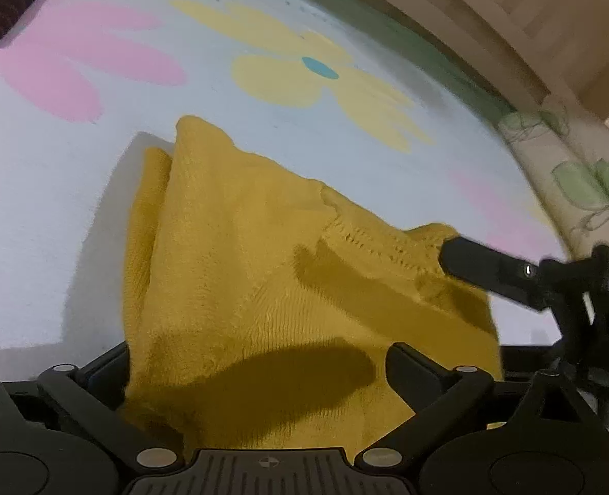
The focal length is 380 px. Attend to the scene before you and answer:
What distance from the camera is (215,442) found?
11.9cm

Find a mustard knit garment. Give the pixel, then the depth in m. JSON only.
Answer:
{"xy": [262, 275], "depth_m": 0.167}

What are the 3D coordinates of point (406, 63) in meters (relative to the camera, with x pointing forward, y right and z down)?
(0.655, 0.197, -0.348)

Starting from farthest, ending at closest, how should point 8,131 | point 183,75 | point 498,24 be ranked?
point 498,24 > point 183,75 > point 8,131

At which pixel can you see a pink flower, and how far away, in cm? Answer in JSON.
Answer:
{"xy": [32, 64], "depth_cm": 17.8}

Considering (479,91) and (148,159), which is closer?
(148,159)

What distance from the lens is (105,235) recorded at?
0.148m

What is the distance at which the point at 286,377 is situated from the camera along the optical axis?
14.6cm

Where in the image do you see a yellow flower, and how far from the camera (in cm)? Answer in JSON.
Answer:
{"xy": [303, 70], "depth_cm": 37.1}

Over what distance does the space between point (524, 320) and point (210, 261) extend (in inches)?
12.25

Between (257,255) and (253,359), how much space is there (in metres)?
0.049

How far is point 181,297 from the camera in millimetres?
137

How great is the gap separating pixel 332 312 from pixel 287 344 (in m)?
0.029

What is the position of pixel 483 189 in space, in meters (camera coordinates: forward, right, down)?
(0.464, 0.235, -0.078)

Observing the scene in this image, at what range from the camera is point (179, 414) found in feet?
0.387

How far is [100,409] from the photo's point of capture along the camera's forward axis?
0.071 metres

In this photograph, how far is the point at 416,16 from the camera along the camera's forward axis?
33.22 inches

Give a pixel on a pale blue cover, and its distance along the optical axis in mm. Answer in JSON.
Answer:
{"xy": [16, 203], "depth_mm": 130}

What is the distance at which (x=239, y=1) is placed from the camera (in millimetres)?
411

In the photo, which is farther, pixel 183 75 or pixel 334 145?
pixel 334 145

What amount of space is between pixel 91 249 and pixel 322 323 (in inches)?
4.07
